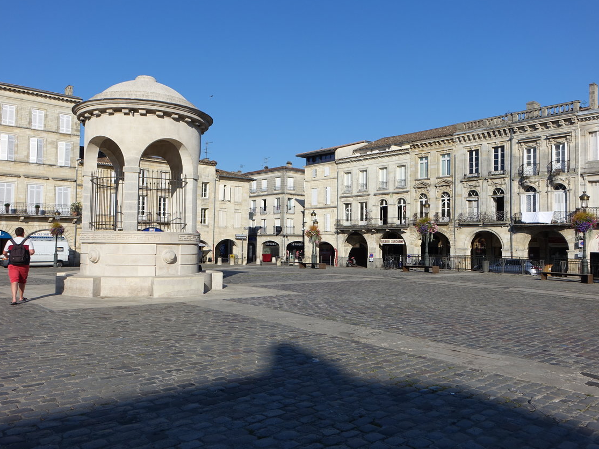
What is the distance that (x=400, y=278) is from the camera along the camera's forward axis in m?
26.2

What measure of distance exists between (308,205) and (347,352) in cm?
4799

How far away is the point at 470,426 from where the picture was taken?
4.40 meters

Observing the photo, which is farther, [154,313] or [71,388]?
[154,313]

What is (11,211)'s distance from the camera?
1597 inches

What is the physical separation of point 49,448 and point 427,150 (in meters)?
43.6

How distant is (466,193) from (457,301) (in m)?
28.6

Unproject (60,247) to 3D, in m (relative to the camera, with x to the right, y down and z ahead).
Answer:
(-19.77, 1.91, 39.88)

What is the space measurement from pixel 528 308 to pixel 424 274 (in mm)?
17717

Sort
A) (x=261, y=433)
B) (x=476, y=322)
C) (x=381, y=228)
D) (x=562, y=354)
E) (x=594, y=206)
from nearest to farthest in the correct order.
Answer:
(x=261, y=433) < (x=562, y=354) < (x=476, y=322) < (x=594, y=206) < (x=381, y=228)

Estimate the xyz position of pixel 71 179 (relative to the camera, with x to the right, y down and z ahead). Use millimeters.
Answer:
(-20768, -4104, 43889)

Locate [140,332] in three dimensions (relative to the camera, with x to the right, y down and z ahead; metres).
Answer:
(-2.71, 1.85, 8.21)

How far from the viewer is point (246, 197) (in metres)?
55.2

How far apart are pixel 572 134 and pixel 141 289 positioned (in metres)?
33.1

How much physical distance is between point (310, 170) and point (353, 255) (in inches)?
421

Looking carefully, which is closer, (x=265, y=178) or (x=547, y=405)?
(x=547, y=405)

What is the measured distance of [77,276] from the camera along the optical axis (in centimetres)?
1354

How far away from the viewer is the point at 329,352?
7.19 metres

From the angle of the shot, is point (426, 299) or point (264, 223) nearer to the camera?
point (426, 299)

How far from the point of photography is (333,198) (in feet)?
172

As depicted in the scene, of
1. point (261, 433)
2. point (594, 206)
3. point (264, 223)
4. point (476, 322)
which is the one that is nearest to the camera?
point (261, 433)

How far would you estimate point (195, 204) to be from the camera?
600 inches

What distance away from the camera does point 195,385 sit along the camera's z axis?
538 centimetres
